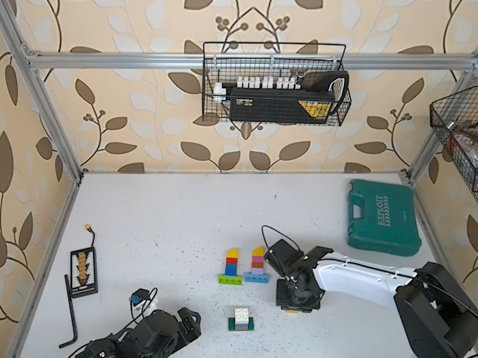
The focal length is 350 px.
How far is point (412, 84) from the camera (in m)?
0.999
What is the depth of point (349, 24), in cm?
87.3
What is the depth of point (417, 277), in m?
0.520
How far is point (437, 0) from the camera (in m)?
0.831
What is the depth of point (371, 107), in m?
1.053
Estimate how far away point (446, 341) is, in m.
0.475
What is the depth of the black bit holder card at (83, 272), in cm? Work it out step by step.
Physical size ~ 12.9 cm
Edge pixels: (83, 249), (83, 294)
Size in pixels = 294 - 249 = 45 px
Distance from the camera = focal length * physical size / size in pixels = 350 * 12.9 / 45 = 100.3 cm
